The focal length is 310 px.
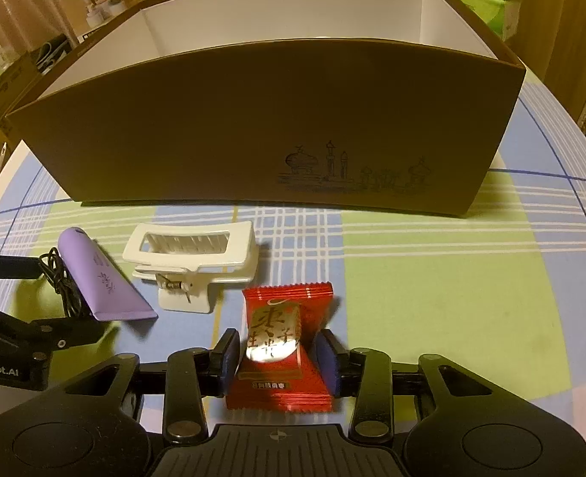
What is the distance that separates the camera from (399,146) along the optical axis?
16.2 centimetres

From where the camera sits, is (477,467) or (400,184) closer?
(477,467)

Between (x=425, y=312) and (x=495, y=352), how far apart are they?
2.02 inches

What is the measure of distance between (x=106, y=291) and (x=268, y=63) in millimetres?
160

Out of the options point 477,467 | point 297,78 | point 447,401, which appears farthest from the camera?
point 297,78

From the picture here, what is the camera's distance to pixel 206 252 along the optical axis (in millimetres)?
189

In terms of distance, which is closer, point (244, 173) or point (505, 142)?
point (244, 173)

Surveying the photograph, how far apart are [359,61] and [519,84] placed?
0.079 metres

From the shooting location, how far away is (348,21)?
30.0 centimetres

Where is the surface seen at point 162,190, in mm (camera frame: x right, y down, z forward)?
(-99, -38, 227)

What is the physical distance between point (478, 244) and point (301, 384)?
15.1cm

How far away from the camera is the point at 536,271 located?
6.75 inches

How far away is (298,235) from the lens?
0.210m

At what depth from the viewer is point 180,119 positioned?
16.5cm

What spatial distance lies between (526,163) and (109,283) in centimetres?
34.3

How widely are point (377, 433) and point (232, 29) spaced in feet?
1.345

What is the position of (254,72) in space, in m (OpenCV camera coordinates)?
(-0.017, -0.079, 0.136)

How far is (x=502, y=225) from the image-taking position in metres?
0.195

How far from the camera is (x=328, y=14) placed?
0.297m

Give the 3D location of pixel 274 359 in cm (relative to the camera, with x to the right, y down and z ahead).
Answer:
(-0.7, 4.9, 12.1)

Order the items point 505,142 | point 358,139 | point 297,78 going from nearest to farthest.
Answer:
point 297,78, point 358,139, point 505,142

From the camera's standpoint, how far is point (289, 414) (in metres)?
0.131

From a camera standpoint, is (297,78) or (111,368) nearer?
(111,368)
